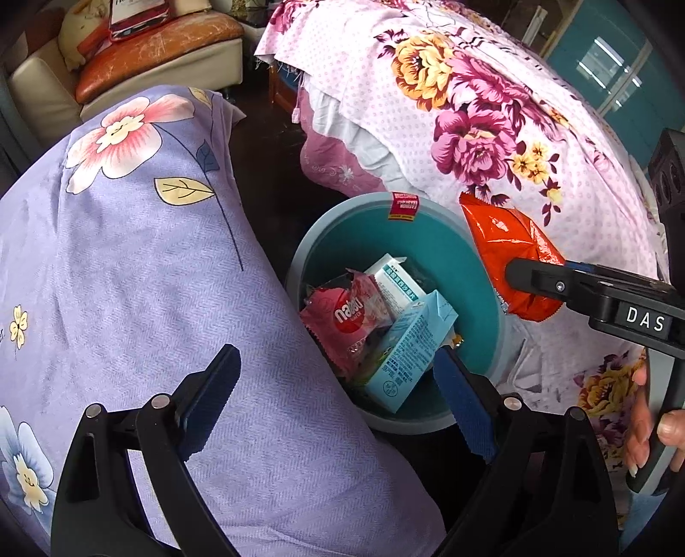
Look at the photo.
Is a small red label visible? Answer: yes
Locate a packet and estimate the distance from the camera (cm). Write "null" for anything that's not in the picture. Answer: (509, 252), 13.5 centimeters
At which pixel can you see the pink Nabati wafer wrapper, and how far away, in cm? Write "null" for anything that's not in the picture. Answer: (347, 318), 21.2 centimeters
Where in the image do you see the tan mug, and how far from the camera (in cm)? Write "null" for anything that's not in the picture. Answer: null
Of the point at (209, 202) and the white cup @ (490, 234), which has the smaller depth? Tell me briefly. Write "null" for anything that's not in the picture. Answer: null
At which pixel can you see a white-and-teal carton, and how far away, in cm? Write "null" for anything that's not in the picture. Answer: (394, 284), 28.9 centimeters
